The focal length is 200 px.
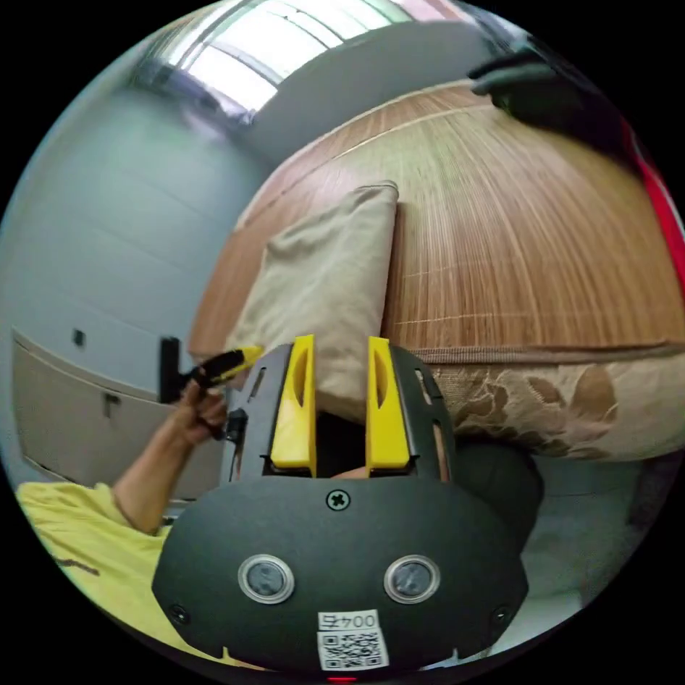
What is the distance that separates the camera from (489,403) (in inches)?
6.01

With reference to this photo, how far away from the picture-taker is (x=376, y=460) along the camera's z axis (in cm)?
6.0

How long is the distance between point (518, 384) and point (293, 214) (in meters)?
0.688

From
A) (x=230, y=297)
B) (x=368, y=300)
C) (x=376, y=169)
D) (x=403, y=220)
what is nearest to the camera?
(x=368, y=300)

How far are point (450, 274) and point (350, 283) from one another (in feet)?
0.392

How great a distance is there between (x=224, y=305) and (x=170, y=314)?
107.0 cm

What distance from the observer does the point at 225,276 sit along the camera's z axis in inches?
31.29

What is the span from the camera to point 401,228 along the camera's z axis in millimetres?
286

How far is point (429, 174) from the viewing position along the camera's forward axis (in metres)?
0.289

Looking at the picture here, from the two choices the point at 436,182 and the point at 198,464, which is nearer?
the point at 436,182

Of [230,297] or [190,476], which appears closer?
[230,297]

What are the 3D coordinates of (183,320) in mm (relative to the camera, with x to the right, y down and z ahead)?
(-1265, -182, 1306)

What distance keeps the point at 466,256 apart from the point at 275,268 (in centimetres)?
34.8

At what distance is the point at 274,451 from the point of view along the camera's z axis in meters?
0.061

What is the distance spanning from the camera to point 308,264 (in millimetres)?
332

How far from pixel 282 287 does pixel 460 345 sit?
31.4 cm

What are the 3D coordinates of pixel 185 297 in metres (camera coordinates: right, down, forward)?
(-1.263, -0.371, 1.312)

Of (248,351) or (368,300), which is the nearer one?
(368,300)

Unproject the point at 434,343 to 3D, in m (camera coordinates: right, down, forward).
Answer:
(0.096, 0.001, 0.198)

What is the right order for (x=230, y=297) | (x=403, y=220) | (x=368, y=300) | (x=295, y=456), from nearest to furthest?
(x=295, y=456) → (x=368, y=300) → (x=403, y=220) → (x=230, y=297)

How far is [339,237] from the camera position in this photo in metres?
0.268

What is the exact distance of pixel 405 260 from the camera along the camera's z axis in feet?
0.855

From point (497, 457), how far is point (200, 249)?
2.048 meters
